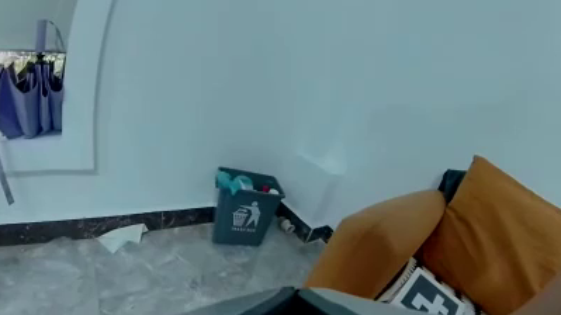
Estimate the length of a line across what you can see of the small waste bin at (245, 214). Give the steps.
Physical span ≈ 21.8 cm
Opposite edges: (218, 204), (274, 212)
Span in pixels = √((274 - 218)² + (212 - 204)²) = 57 px
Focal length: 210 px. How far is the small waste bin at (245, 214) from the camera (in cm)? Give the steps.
Distance from the camera = focal length · physical span / span in pixels = 210 · 21.8 / 57 = 80.3 cm
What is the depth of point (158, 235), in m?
0.78
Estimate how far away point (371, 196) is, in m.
0.89
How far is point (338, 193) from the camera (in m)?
1.00
